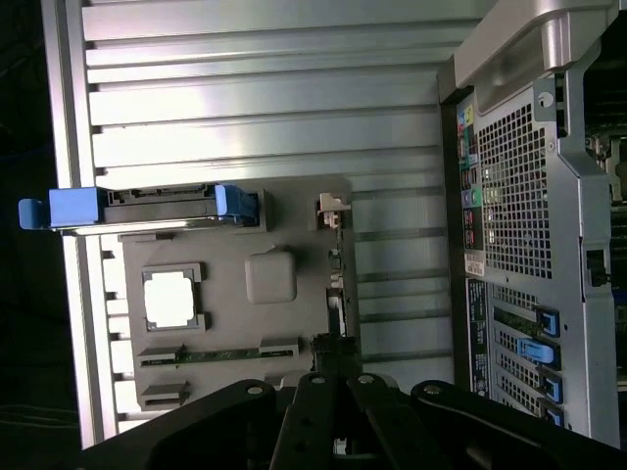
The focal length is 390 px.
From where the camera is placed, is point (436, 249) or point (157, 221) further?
point (436, 249)

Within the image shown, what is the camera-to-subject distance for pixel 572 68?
0.216 m

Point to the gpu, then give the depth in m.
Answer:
(338, 284), 0.298 m

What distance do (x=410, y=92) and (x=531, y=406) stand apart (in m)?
0.284

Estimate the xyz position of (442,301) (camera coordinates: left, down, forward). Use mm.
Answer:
(-126, 59, 373)

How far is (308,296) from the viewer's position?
36.8 cm

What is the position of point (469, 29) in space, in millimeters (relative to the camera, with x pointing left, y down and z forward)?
(-149, -199, 361)

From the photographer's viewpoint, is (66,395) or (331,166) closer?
(331,166)

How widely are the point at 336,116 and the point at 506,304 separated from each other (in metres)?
0.227

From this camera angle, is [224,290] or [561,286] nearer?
[561,286]

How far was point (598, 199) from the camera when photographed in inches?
8.01

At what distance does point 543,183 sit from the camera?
0.234 metres

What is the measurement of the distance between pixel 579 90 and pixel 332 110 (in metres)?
0.203

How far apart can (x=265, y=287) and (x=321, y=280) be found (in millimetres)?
147

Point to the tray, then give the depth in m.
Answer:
[285,210], 0.365 m

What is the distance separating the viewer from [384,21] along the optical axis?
36.2cm

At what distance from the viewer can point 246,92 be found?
1.200 feet

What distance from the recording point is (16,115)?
1.191 metres

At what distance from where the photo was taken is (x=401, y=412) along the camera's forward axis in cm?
8.8
